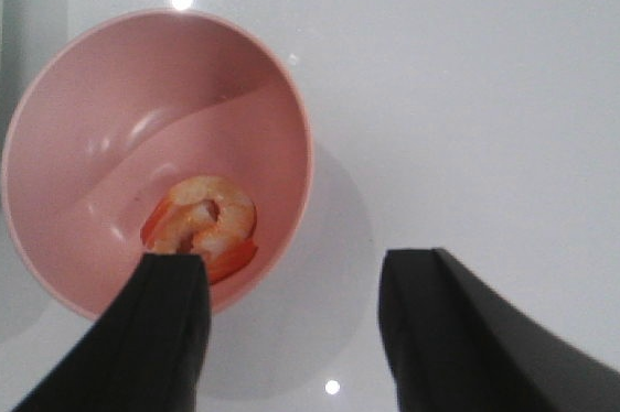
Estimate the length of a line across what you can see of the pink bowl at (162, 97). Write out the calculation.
Actual size ≈ 13.6 cm
Edges: (1, 170), (311, 153)
Size in pixels = √((311 - 1)² + (170 - 153)²) = 310 px
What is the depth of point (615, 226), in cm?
25.4
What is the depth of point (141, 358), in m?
0.08
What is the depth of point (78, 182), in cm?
26.7
